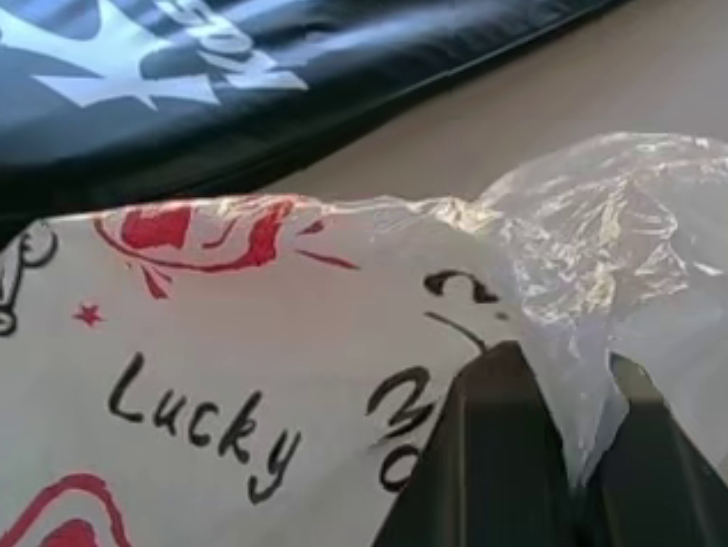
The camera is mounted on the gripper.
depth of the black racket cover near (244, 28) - 467 millimetres
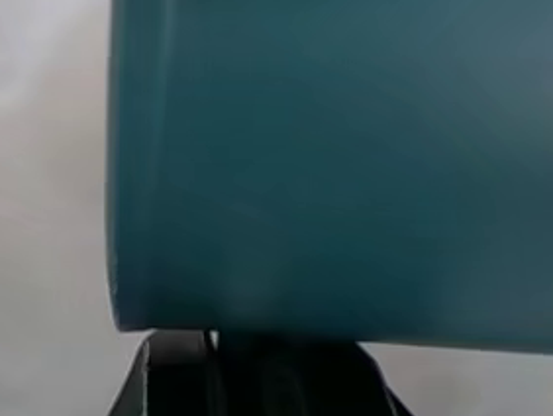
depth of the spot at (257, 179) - 62 millimetres
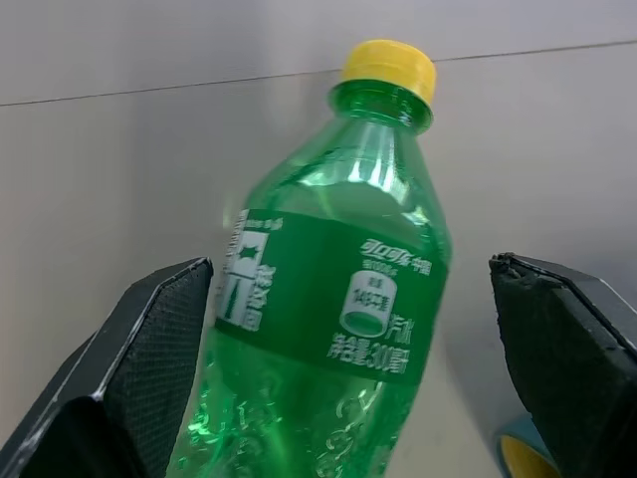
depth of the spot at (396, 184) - 92 millimetres
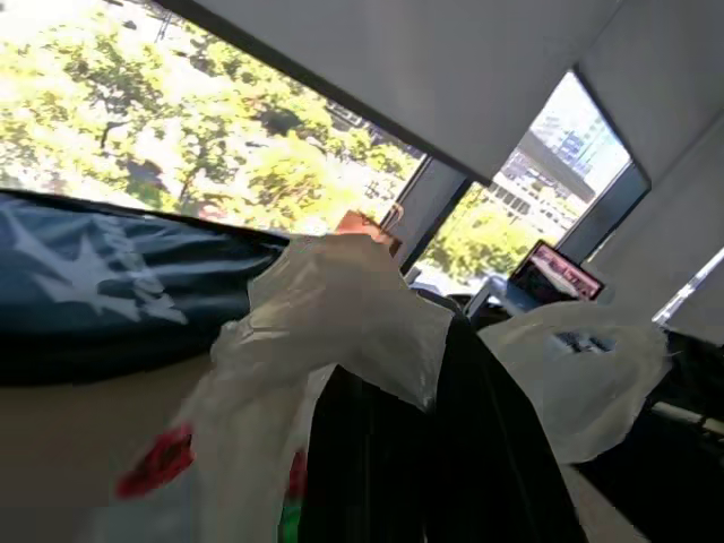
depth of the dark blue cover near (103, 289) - 381 millimetres
